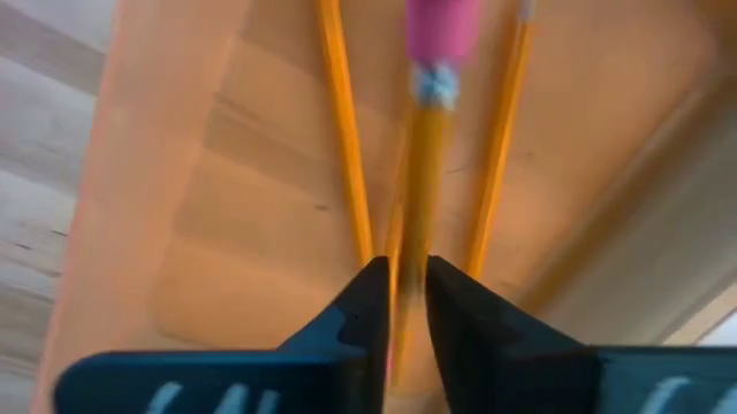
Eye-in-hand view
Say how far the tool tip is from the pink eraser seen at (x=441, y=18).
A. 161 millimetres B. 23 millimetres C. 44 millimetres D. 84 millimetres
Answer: D
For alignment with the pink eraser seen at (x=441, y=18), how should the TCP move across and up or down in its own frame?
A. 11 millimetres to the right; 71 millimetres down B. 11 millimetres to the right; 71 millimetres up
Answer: B
